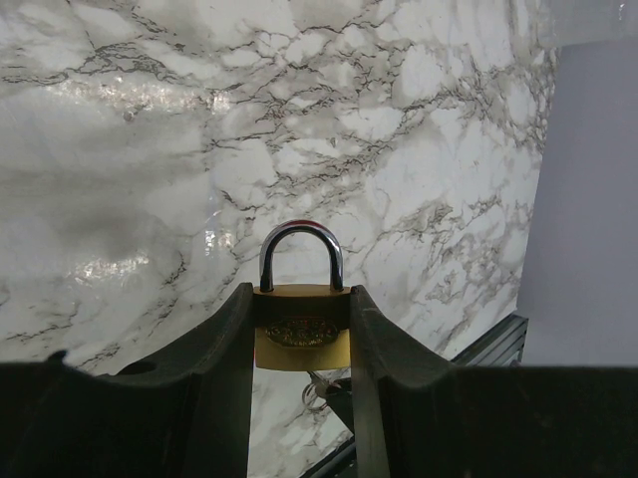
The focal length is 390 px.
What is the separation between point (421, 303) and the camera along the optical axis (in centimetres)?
42.0

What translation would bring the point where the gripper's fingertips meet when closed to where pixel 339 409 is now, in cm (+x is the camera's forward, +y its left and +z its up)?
(2.0, -1.4, -5.3)

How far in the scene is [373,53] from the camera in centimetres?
28.2

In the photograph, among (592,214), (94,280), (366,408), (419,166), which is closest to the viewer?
(366,408)

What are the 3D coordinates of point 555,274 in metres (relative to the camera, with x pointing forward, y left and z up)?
(0.668, -0.404, -0.053)

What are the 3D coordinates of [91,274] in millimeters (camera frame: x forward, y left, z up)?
(177, 106, -14)

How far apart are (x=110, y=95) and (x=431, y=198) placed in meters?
0.299

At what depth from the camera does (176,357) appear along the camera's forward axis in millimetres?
80

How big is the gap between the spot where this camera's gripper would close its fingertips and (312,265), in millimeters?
135

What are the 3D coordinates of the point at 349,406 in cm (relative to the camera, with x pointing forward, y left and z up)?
(16.7, -1.2, -7.0)

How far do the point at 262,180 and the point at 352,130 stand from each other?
87 millimetres

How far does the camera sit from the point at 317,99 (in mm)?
253

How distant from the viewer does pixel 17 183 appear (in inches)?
5.95

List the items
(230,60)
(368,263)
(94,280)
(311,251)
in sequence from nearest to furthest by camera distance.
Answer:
(94,280), (230,60), (311,251), (368,263)

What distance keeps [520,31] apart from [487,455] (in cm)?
55.2

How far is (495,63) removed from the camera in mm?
429

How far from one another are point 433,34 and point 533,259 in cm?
49.9

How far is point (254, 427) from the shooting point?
0.276 meters

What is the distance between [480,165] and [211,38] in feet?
1.169

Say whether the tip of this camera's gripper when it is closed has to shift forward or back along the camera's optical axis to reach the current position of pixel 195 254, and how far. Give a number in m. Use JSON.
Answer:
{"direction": "forward", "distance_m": 0.065}

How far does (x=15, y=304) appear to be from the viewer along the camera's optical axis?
159 millimetres

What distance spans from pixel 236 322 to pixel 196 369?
0.102 ft

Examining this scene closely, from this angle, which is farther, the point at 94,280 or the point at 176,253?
the point at 176,253

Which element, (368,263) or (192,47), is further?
(368,263)

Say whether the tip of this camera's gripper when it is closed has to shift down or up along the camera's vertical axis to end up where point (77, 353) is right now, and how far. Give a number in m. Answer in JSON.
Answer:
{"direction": "down", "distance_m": 0.032}

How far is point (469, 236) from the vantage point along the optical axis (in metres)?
0.475

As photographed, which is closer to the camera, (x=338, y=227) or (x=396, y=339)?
(x=396, y=339)
